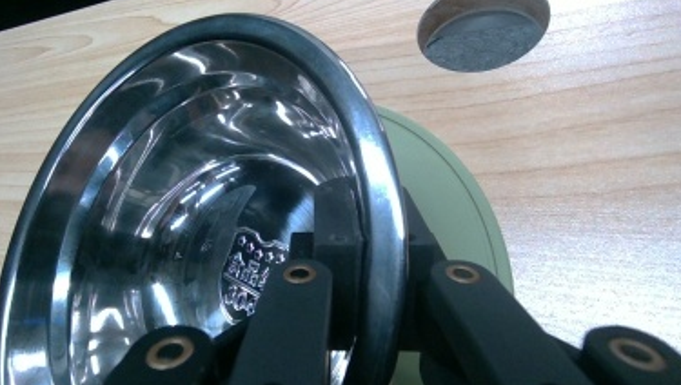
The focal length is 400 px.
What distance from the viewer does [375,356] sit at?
6.8 centimetres

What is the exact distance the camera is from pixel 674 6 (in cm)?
13.4

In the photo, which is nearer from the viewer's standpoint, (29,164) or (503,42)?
(503,42)

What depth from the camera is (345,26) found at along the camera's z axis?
185 mm

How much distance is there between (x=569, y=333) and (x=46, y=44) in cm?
37.7

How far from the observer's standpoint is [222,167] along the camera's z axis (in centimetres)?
14.6

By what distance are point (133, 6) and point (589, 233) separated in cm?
29.9

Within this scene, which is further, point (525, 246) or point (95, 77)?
point (95, 77)

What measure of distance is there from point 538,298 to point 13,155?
0.303m

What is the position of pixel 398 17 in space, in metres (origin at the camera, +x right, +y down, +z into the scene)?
(0.026, -0.078, 0.176)

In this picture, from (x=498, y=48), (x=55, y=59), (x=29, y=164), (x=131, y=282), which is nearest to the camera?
(x=131, y=282)

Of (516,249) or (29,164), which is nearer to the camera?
(516,249)

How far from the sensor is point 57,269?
130 mm

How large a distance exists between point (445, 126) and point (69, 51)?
10.97 inches

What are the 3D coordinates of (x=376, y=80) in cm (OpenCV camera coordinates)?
(1.5, -4.7, 16.5)

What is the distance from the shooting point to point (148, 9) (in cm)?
25.8

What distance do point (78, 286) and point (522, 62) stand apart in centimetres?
17.6

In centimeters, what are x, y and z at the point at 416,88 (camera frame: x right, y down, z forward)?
(3.0, -4.1, 15.7)

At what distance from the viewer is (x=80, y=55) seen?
266 millimetres

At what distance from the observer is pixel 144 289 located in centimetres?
13.9

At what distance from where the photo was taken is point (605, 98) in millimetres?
130

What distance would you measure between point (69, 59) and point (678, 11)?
0.335 metres

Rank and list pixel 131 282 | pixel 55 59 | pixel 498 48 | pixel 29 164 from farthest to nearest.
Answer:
pixel 55 59
pixel 29 164
pixel 498 48
pixel 131 282
